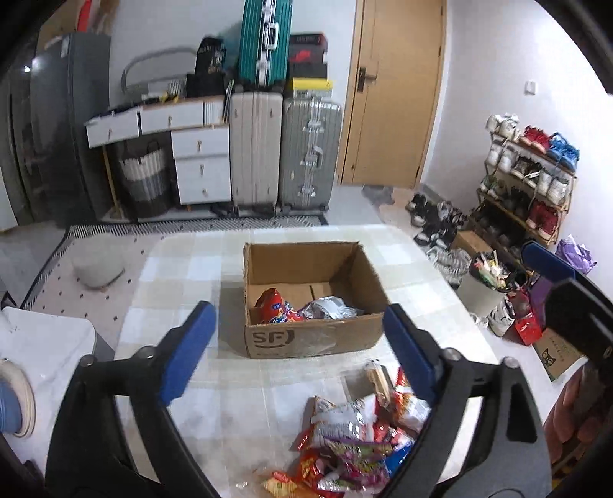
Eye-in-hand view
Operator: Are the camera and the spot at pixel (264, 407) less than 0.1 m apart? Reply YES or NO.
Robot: NO.
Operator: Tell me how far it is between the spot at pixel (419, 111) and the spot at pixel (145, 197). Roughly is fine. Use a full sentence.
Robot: distance from the spot at pixel (419, 111) to the spot at pixel (145, 197) is roughly 2.8 m
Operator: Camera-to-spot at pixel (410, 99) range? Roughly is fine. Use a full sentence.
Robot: The range from the camera to the spot at pixel (410, 99) is 2.0 m.
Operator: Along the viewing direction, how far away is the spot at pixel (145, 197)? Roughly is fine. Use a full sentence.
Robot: From the lens, the spot at pixel (145, 197) is about 1.5 m away.
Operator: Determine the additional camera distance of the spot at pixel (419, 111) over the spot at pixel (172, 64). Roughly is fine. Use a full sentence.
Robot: How much farther the spot at pixel (419, 111) is than the spot at pixel (172, 64) from the camera: 0.8 m.
